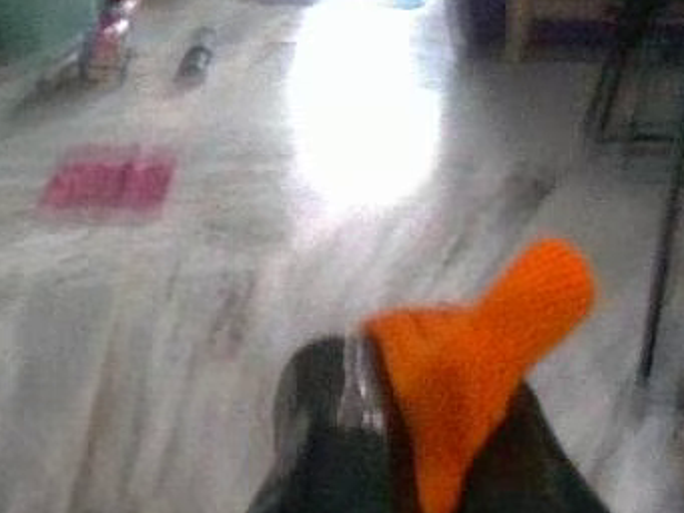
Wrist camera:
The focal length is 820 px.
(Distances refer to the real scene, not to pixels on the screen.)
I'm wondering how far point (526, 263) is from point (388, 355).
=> around 0.02 metres
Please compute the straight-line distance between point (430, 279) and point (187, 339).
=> around 0.43 metres
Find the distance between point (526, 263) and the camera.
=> around 0.08 metres
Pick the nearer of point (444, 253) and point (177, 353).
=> point (177, 353)
